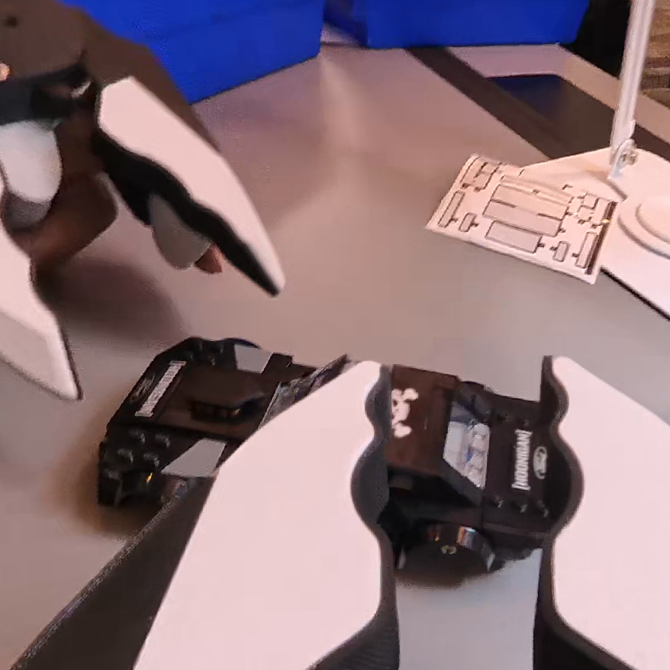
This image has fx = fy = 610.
farther of point (312, 558) and point (179, 452) ... Point (179, 452)
depth difference (point (225, 360) farther than point (442, 570)) ... 4 cm
point (235, 528) or point (635, 594) farther away ... Point (235, 528)
point (420, 353) distance from lens ... 29 cm
